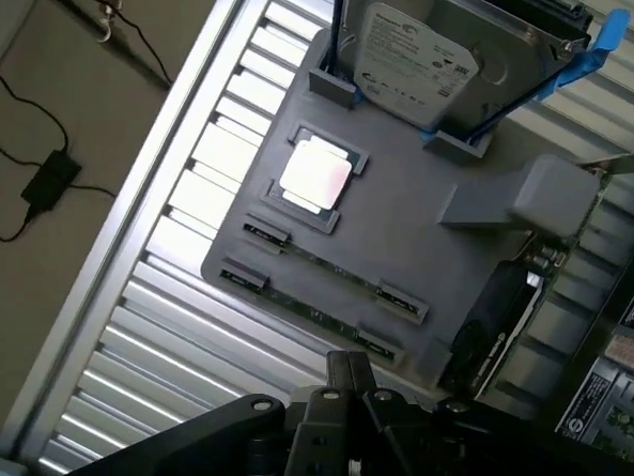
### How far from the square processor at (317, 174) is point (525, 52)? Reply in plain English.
About 15.4 cm apart.

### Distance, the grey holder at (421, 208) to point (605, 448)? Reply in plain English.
I'd say 20.5 cm.

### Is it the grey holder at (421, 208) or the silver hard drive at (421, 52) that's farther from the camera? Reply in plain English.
The grey holder is the more distant one.

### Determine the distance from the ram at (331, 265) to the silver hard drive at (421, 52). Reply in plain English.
Looks like 15.6 cm.

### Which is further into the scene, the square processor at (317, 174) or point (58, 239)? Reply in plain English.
Farther: point (58, 239)

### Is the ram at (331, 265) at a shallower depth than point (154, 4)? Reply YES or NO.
YES

